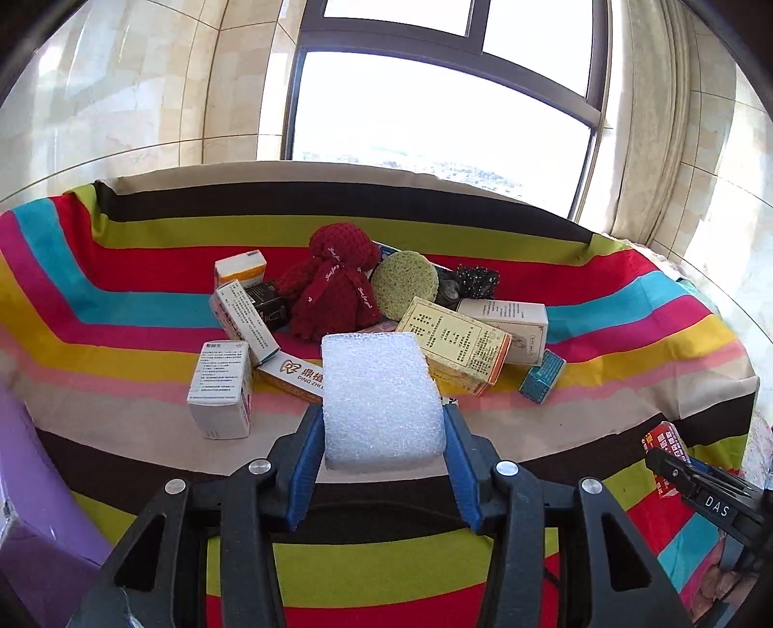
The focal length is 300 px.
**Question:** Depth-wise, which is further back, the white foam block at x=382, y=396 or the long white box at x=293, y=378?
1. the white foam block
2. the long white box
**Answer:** 2. the long white box

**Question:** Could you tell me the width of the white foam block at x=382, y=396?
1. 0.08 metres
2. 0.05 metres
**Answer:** 2. 0.05 metres

